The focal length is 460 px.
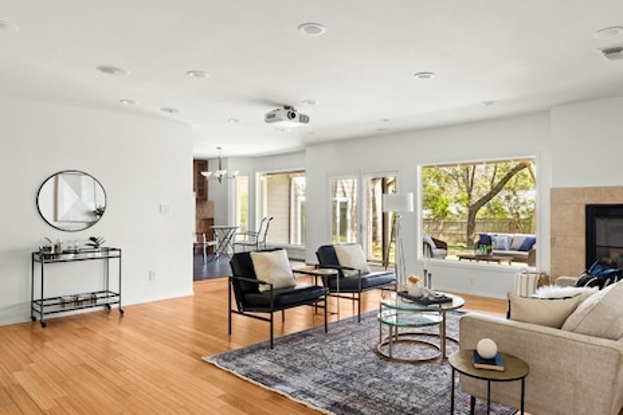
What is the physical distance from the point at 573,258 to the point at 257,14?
4.58m

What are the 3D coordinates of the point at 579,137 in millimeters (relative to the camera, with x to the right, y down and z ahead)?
(3218, -839, 5311)

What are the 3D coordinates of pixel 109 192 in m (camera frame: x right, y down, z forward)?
(-2.62, -0.19, 6.35)

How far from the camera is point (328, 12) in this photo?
2.96 metres

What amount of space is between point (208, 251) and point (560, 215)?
9.30 meters

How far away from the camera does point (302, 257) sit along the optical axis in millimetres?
10867

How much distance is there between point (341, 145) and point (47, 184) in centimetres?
476

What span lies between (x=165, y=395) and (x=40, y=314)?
3029mm

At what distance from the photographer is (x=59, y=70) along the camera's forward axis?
174 inches

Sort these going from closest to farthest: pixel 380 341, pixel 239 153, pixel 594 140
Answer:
pixel 380 341 < pixel 594 140 < pixel 239 153

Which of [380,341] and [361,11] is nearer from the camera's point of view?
[361,11]

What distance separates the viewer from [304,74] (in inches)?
171

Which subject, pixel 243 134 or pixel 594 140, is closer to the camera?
pixel 594 140

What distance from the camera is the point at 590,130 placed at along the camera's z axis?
522 cm

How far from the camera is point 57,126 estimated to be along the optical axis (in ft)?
19.4

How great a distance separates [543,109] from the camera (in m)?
5.70

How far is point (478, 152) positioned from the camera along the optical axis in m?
6.61

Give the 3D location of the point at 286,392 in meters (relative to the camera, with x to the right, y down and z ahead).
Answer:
(-0.17, 1.30, 3.29)

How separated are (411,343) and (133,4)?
3.56 metres

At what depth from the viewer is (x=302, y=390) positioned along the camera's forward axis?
3334 mm

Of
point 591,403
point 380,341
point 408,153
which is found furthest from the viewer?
point 408,153

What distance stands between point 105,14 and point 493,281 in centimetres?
567

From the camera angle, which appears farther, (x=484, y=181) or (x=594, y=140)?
(x=484, y=181)
